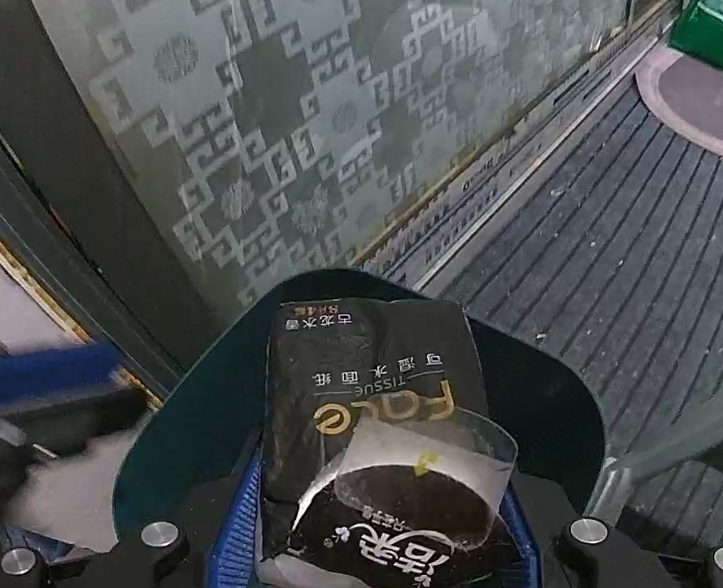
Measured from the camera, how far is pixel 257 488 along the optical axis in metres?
0.099

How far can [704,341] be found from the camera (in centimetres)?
52.6

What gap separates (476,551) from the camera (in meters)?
0.084

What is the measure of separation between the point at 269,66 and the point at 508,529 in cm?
30.5

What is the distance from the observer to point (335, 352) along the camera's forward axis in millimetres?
119

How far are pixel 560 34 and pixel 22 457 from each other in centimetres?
72.7

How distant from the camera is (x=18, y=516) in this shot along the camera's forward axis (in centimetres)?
25.4

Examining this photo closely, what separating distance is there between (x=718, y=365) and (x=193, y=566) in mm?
641

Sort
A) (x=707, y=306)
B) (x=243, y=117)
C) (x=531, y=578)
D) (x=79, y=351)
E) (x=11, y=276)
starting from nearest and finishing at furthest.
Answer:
(x=531, y=578)
(x=79, y=351)
(x=11, y=276)
(x=243, y=117)
(x=707, y=306)

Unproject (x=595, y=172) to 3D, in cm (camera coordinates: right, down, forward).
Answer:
(37.2, -19.7, 71.9)

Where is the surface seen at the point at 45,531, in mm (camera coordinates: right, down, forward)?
(-230, 170, 279)

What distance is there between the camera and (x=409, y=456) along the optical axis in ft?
0.302

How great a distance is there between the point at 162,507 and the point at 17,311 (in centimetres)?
14.6

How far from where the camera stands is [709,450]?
21.2cm

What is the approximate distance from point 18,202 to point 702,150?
964 mm

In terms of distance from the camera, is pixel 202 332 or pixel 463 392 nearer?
pixel 463 392

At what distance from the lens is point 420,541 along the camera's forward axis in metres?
0.085

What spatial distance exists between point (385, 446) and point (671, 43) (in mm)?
1276

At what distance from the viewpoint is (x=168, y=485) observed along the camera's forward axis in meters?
0.279

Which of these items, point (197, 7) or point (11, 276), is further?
point (197, 7)

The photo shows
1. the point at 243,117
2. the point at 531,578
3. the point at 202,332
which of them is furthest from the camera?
the point at 202,332

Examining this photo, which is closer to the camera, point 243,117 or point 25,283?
point 25,283

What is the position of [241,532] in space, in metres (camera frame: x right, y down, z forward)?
(-0.024, 0.047, 0.088)
